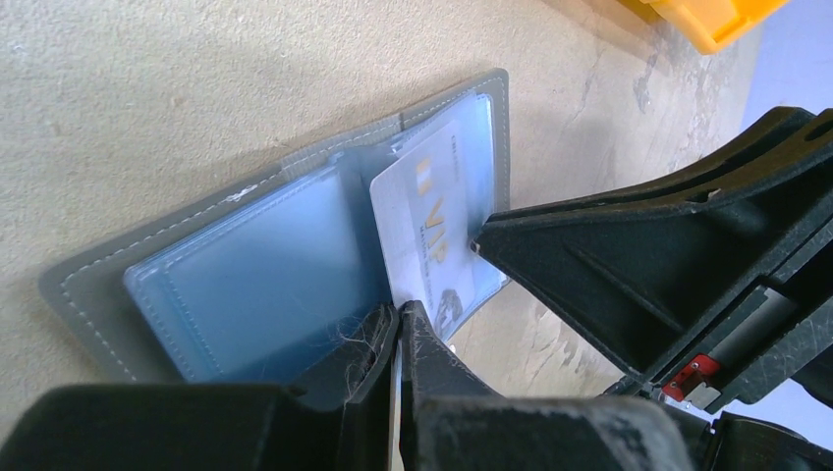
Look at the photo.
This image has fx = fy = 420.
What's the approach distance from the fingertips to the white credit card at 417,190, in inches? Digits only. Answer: 1.1
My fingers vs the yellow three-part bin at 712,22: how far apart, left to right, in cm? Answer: 18.3 to the right
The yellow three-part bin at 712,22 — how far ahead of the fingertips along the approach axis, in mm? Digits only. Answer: 185
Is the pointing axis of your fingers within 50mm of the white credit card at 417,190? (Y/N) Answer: Y
